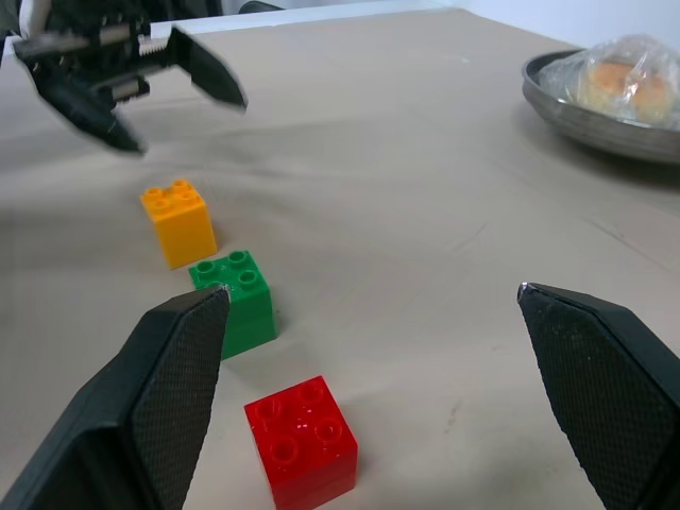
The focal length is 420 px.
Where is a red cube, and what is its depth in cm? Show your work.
Pixel: (303, 439)
Edge pixels: (261, 460), (351, 431)
Size in pixels = √((351 − 261)² + (460 − 431)²) = 95 px
Actual size ≈ 3.0 cm
Distance = focal length × actual size / size in pixels = 420 × 3.0 / 95 = 13.3 cm
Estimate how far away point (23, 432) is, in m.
0.172
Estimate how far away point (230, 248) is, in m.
0.262
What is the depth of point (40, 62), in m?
0.232
